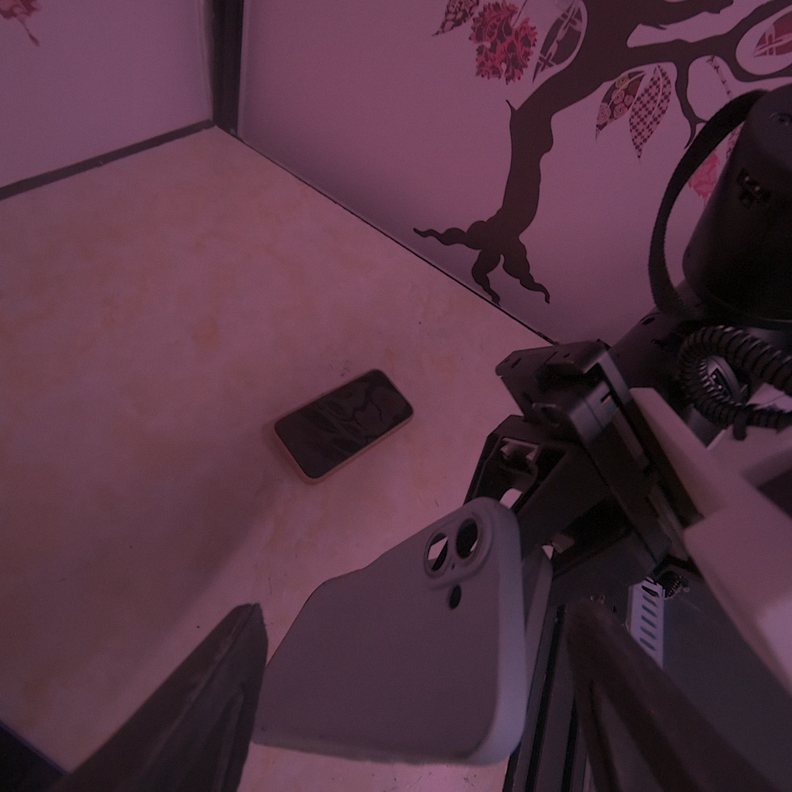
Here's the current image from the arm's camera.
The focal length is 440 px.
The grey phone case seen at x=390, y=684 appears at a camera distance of 14.9 centimetres.
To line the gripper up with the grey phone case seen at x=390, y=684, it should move 0.7 centimetres left and 6.6 centimetres down.
